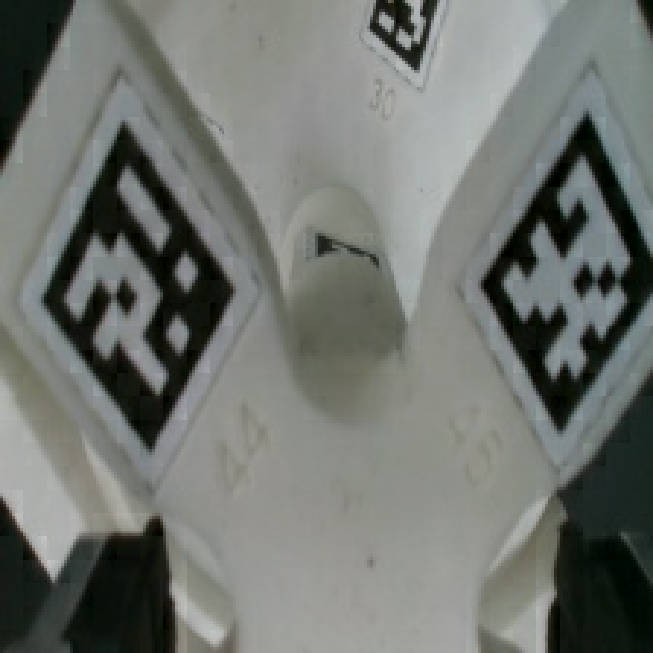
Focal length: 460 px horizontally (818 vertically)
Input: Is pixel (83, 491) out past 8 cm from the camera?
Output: Yes
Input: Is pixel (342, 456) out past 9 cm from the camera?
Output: No
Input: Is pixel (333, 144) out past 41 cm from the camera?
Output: No
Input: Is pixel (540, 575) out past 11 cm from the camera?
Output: Yes
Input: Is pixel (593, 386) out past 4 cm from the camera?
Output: Yes
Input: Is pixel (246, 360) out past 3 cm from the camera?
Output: Yes
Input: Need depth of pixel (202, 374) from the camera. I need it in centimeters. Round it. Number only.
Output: 6
